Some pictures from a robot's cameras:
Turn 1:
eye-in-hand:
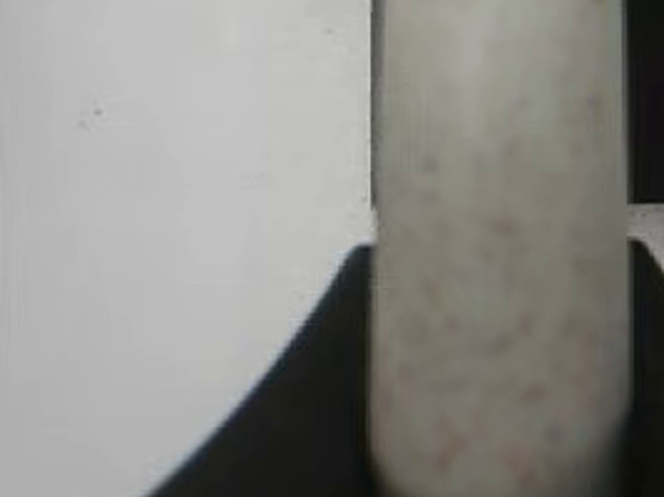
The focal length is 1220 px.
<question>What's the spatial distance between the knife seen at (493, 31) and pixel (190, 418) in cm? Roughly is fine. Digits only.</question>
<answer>18</answer>
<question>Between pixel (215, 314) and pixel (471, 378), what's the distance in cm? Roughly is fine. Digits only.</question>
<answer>17</answer>
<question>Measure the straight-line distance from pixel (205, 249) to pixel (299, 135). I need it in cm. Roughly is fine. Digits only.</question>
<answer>3</answer>
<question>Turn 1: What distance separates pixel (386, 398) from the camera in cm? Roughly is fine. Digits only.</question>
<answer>9</answer>
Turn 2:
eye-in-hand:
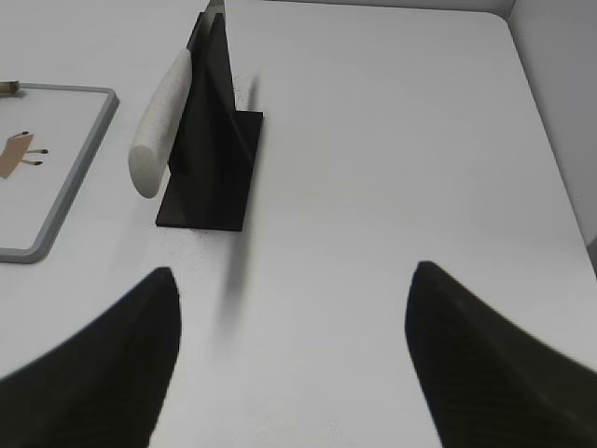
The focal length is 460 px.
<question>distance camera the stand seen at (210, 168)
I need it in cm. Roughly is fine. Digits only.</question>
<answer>39</answer>
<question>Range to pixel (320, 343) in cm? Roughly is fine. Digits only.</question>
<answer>35</answer>
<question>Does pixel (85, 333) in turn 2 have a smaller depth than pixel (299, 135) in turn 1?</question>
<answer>yes</answer>
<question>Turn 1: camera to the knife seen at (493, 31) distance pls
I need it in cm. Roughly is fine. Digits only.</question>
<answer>8</answer>
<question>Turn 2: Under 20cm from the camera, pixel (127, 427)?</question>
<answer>yes</answer>
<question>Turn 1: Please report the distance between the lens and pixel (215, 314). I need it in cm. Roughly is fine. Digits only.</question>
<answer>25</answer>
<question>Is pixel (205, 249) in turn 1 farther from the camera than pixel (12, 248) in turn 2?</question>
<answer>no</answer>
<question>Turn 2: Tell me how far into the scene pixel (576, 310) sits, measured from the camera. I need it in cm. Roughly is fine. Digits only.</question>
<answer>37</answer>
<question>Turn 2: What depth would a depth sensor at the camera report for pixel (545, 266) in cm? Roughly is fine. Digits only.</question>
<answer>39</answer>
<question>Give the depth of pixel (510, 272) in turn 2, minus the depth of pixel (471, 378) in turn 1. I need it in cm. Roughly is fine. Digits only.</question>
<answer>30</answer>
